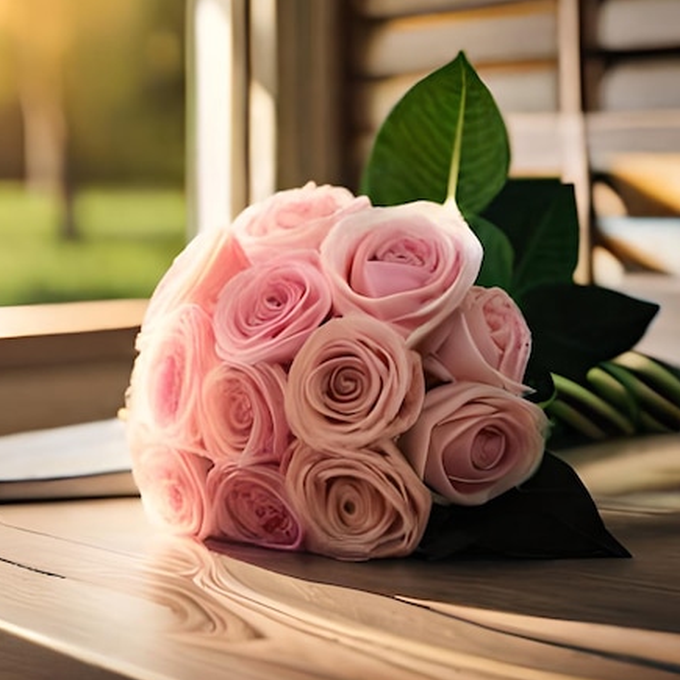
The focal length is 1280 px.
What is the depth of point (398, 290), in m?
0.679
